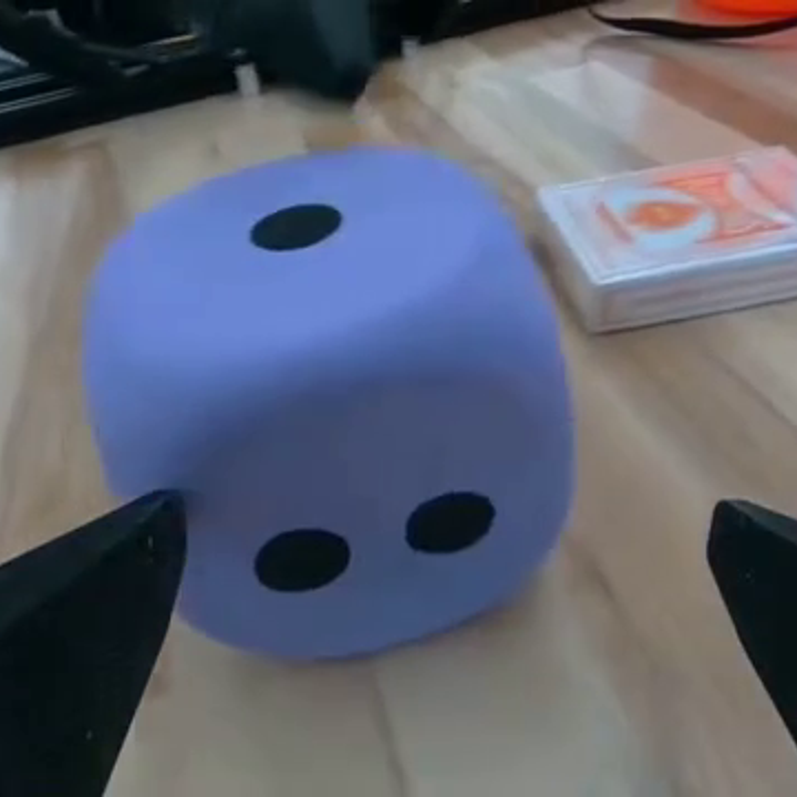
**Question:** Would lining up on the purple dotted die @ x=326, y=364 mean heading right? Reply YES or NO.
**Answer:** NO.

